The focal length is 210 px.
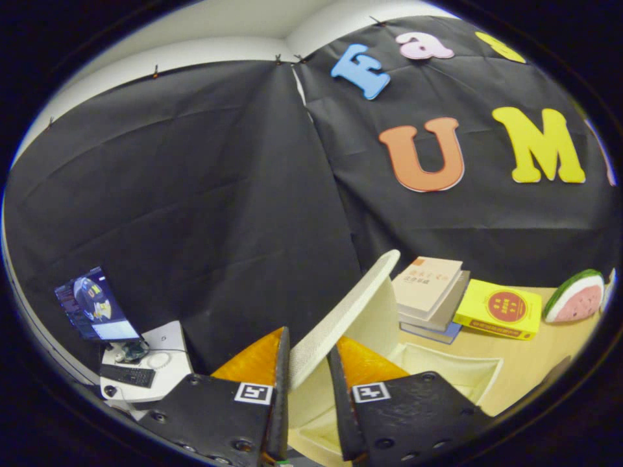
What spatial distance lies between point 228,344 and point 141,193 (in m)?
0.91

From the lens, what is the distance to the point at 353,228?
41.51 inches

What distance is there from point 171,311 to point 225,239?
0.50 metres

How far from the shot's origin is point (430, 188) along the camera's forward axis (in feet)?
2.29

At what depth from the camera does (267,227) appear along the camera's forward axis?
2.912ft

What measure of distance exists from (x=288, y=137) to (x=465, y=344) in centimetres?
109.8

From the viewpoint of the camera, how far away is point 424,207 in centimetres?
74.8

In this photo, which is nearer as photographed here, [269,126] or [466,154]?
[466,154]

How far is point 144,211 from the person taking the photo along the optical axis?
2.073ft

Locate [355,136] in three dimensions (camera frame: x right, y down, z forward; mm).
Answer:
(197, -507, 842)

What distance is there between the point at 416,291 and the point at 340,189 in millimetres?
682

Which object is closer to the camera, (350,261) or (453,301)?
(453,301)

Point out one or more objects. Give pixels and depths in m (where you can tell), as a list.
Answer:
- white storage box (450, 375)
- small white stand (171, 344): 0.601 m
- wooden table (540, 366)
- yellow book (500, 310)
- watermelon-slice toy (575, 298)
- screen (93, 305)

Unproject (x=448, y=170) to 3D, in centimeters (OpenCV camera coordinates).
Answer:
(50.2, -26.8, 61.6)

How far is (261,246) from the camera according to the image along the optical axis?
0.89 m

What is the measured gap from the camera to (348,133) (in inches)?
33.62

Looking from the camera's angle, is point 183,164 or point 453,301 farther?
point 183,164

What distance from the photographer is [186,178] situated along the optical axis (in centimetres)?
70.0
